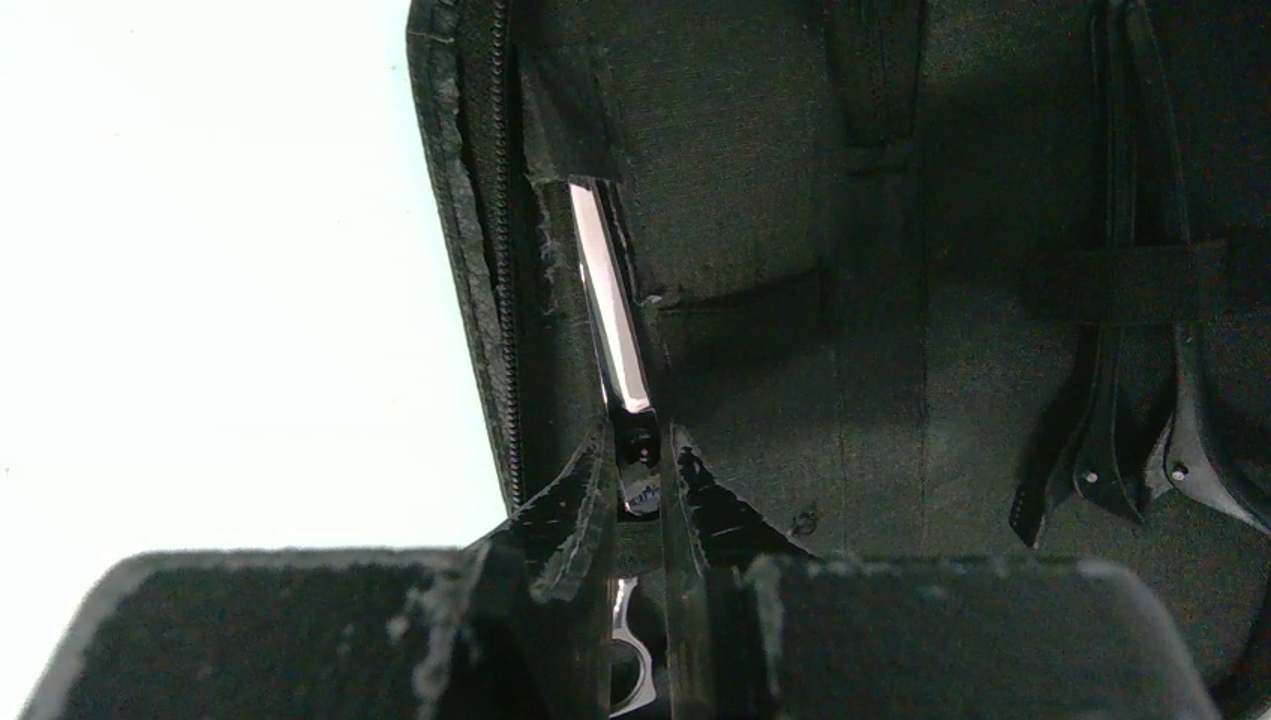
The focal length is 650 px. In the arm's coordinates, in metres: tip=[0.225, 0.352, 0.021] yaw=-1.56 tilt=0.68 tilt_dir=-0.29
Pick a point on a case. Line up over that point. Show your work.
Case: pixel (750, 180)
Where the gripper would land: (638, 437)
Error right in the picture ≈ 0.025 m
Error up in the picture ≈ 0.058 m
Picture right, in the arm's axes = (cos(yaw), sin(yaw)) = (cos(-1.56), sin(-1.56)) = (0.011, -1.000)
Picture up, in the arm's axes = (-sin(yaw), cos(yaw)) = (1.000, 0.011)
Move = error right × picture right + error up × picture up = 0.025 × (0.011, -1.000) + 0.058 × (1.000, 0.011) = (0.058, -0.024) m
Target = tip + move = (0.225, 0.352) + (0.058, -0.024) = (0.283, 0.328) m
Distance to move = √(0.058² + (-0.024)²) = 0.063 m
Lined up before moving (within 0.02 m)? 0.063 ≥ 0.02, so no
